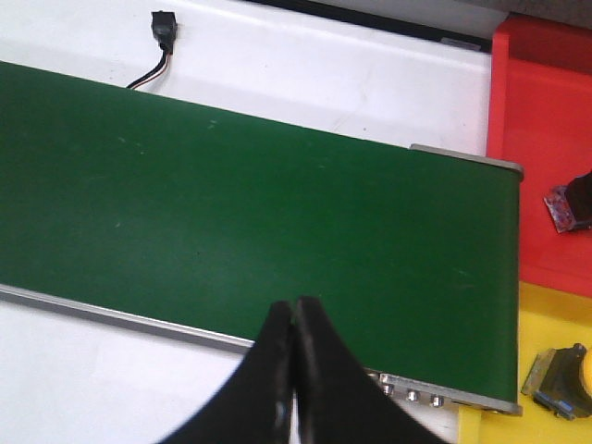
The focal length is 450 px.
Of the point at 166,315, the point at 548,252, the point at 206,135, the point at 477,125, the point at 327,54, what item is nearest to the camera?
the point at 166,315

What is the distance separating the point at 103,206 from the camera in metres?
0.28

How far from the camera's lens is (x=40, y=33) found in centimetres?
42.4

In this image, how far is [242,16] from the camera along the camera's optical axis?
447 mm

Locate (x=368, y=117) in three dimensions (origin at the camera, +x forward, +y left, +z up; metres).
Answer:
(0.406, -0.067, 0.084)

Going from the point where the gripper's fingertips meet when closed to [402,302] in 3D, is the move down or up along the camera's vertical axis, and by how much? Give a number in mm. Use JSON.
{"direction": "down", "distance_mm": 22}

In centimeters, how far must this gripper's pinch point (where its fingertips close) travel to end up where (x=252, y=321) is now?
15.0

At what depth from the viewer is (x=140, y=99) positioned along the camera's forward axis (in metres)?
0.32

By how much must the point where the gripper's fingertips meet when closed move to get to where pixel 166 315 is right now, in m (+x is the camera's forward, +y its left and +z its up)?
(0.143, 0.075, -0.027)

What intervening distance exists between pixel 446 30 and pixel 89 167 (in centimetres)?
35.2

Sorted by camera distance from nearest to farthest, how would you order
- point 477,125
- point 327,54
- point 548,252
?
point 548,252
point 477,125
point 327,54

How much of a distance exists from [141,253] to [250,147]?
0.10 metres

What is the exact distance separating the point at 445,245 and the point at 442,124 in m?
0.16

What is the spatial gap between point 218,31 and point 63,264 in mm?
270

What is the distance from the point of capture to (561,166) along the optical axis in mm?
392

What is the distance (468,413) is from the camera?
288 mm

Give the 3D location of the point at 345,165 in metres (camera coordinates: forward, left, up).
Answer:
(0.304, -0.035, 0.031)

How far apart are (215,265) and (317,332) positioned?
0.19 m

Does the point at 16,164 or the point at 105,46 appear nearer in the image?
the point at 16,164

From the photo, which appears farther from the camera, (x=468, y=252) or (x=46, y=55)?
(x=46, y=55)

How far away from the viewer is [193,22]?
0.44 metres

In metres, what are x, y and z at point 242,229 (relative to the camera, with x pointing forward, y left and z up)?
(0.283, 0.031, -0.011)

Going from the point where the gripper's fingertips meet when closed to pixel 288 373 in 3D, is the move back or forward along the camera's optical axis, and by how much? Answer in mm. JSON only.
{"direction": "back", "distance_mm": 35}

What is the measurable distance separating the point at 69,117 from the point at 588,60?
17.42 inches

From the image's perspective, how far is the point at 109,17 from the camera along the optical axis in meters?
0.44

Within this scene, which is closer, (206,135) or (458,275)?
(458,275)

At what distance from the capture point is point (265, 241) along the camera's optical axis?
0.28 m
